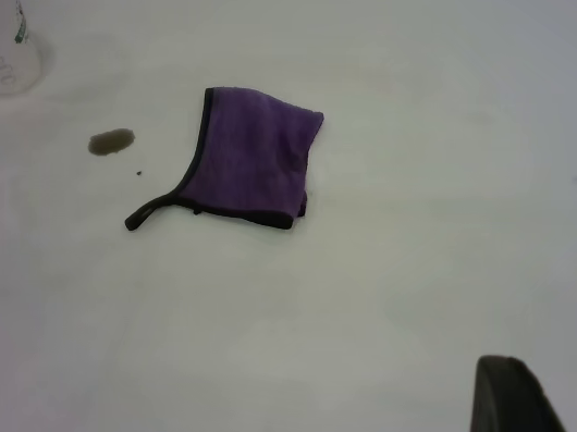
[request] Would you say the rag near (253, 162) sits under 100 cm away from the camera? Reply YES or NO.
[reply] YES.
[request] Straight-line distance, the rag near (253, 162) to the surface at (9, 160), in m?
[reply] 0.218 m.
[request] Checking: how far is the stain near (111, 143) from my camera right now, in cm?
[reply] 59.8 cm.
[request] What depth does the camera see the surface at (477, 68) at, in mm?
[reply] 616 mm.
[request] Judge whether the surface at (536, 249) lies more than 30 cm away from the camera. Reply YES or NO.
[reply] YES.
